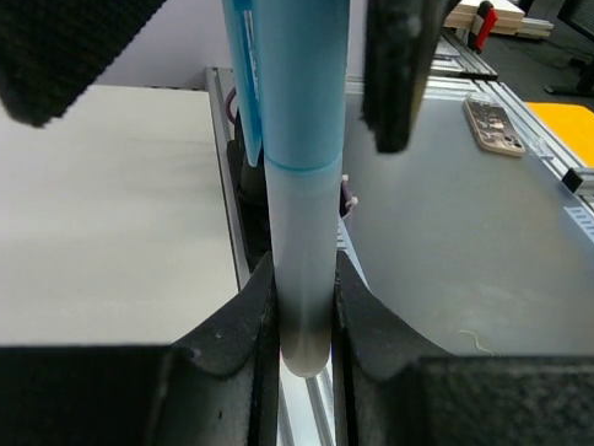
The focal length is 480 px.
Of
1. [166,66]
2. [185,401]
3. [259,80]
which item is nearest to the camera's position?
[185,401]

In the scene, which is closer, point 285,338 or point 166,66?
point 285,338

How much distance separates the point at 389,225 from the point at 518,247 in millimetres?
166

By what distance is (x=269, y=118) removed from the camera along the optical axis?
7.6cm

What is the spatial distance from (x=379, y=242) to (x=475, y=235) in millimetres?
132

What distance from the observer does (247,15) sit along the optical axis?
0.230 ft

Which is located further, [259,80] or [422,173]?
[422,173]

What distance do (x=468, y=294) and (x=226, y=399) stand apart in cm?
50.3

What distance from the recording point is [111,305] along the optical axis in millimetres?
423

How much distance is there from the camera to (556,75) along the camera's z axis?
339.5cm

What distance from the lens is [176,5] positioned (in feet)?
2.205

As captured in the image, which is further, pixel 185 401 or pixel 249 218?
pixel 249 218

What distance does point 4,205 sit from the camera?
478mm

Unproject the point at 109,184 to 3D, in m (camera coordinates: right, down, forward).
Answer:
(-0.205, -0.042, 0.529)

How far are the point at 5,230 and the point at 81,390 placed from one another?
497 mm

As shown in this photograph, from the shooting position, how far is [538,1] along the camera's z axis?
13.569 feet

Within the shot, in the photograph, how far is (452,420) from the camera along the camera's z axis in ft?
0.105

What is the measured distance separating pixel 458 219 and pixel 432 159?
4.88 inches

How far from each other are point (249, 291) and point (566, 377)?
0.268 ft

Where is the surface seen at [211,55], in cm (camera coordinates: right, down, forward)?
(-13.3, -26.2, 74.5)

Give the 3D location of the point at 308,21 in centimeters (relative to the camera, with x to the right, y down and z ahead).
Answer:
(0.2, -2.7, 6.3)

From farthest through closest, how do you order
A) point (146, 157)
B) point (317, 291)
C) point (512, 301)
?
point (146, 157), point (512, 301), point (317, 291)

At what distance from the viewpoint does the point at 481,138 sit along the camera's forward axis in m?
0.737
